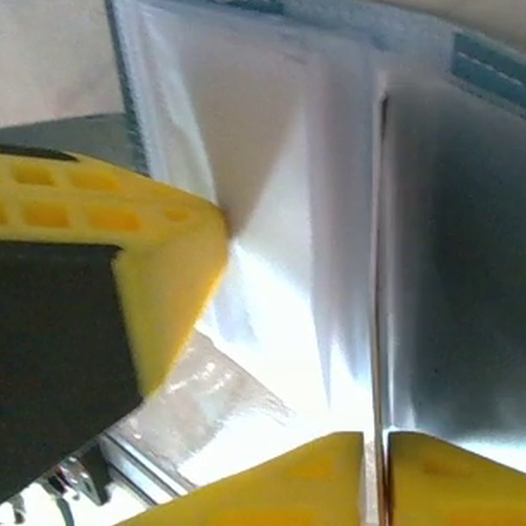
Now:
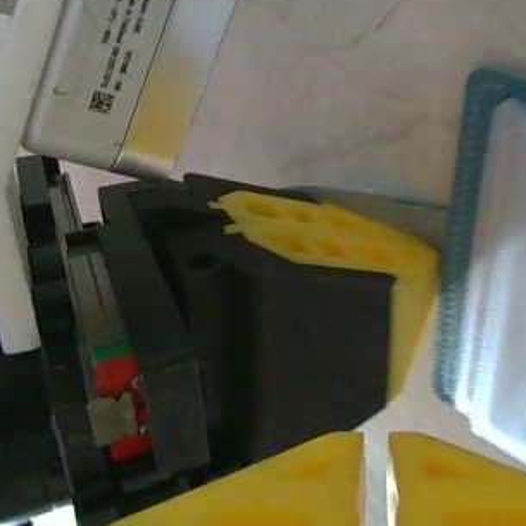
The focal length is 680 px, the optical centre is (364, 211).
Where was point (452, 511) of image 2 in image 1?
on the gripper
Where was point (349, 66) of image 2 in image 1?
out of view
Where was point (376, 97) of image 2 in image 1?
[99, 20]
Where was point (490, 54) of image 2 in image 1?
out of view
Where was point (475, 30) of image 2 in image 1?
out of view
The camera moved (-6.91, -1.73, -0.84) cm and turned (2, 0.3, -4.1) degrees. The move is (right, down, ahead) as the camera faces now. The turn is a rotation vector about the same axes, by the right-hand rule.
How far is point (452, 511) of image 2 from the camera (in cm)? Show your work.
In image 1: it moves with the camera, so can't triangulate
Depth ≈ 6.9 cm
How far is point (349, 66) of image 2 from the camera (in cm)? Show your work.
In image 1: out of view, so can't triangulate
Depth ≈ 18.6 cm
